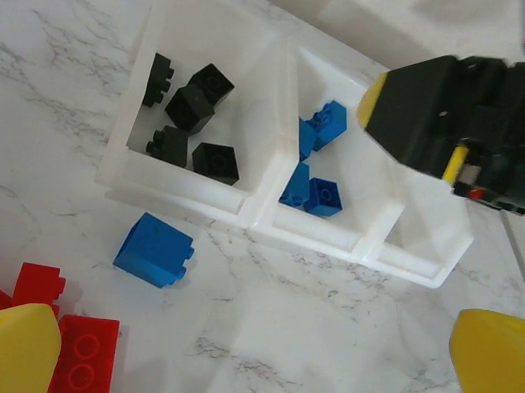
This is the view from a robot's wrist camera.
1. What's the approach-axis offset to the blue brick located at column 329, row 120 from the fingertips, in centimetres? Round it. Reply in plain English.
The fingertips would come level with the blue brick located at column 329, row 120 after a forward move of 33 cm.
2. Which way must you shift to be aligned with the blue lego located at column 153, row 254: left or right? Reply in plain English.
Aligning the TCP with the blue lego located at column 153, row 254 requires a shift to the left.
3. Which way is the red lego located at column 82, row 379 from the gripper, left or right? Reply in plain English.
With the gripper as reference, the red lego located at column 82, row 379 sits to the left.
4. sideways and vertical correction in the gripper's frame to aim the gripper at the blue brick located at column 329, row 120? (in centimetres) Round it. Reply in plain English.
The sideways and vertical offset from the gripper's axis to the blue brick located at column 329, row 120 is 7 cm right and 5 cm down.
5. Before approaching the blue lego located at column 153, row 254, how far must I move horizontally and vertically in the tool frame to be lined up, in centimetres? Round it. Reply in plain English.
The alignment correction needed for the blue lego located at column 153, row 254 in the gripper frame is 7 cm left and 8 cm down.
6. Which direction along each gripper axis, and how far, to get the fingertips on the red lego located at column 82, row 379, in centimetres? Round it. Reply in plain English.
In the end effector's own frame, reaching the red lego located at column 82, row 379 takes a move of 9 cm left, 12 cm down and 7 cm forward.
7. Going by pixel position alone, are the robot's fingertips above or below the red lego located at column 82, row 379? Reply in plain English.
The robot's fingertips appear above the red lego located at column 82, row 379 in the picture.
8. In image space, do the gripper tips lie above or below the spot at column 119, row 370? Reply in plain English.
In the photo, the gripper tips are above the spot at column 119, row 370.
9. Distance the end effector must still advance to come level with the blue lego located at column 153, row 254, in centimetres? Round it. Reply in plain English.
The forward offset of the blue lego located at column 153, row 254 from the gripper's fingertips along the tool axis is 14 cm.
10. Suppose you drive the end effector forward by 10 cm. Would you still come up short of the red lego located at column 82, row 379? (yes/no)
no
